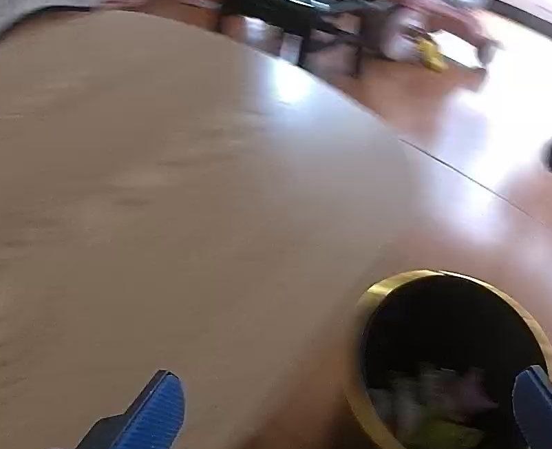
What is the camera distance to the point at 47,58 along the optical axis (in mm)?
397

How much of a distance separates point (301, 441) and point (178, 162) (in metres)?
0.472

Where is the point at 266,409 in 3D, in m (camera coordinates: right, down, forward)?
(-0.006, 0.080, 0.172)

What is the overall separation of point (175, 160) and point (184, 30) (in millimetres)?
248

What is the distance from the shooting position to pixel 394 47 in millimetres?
1454

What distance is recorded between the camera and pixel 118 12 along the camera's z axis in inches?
19.50

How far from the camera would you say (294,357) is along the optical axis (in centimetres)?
19.1

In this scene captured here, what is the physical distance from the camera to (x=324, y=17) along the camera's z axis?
3.527 ft

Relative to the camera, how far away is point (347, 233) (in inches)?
9.77

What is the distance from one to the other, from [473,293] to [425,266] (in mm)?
355

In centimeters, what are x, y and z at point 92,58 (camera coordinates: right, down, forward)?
(-19.8, -17.4, 39.3)

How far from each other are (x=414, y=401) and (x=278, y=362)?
448 millimetres

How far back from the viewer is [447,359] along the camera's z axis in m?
0.552

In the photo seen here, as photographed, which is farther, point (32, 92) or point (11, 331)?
point (32, 92)

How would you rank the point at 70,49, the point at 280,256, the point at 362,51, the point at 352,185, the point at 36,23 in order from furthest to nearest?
the point at 362,51 → the point at 36,23 → the point at 70,49 → the point at 352,185 → the point at 280,256

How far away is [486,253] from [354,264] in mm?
763

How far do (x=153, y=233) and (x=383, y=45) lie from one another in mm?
1452

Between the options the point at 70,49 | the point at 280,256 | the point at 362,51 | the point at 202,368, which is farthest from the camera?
the point at 362,51

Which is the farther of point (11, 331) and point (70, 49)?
point (70, 49)

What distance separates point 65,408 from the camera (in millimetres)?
163

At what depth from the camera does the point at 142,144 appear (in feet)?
0.964

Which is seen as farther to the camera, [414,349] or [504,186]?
[504,186]

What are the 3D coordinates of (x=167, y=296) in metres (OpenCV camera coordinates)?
(-0.056, 0.035, 0.209)
